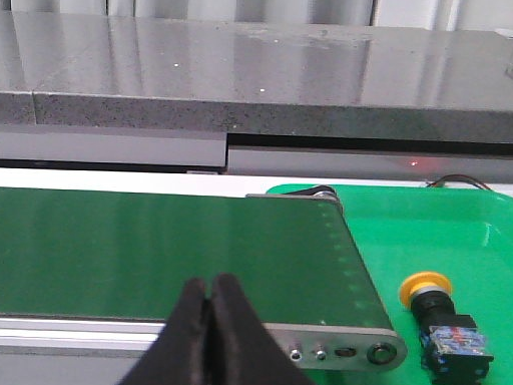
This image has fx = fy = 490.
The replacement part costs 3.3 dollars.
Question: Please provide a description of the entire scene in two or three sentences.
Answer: A flat, dark green surface with a metallic edge occupies much of the view, with a bright green area beside it holding an orange and black object. A speckled stone-like slab extends across the background. A dark, blurred shape appears in the foreground at the bottom.

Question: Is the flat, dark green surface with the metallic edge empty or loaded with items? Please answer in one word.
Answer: Empty

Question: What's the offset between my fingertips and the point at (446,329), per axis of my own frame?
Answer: To get to the point at (446,329): 15.2 centimetres to the right, 13.7 centimetres down and 17.6 centimetres forward.

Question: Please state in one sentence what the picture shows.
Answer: The picture shows a dark green, metal-edged surface next to a bright green area, with a speckled slab behind them.

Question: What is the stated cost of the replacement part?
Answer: 3.3 dollars

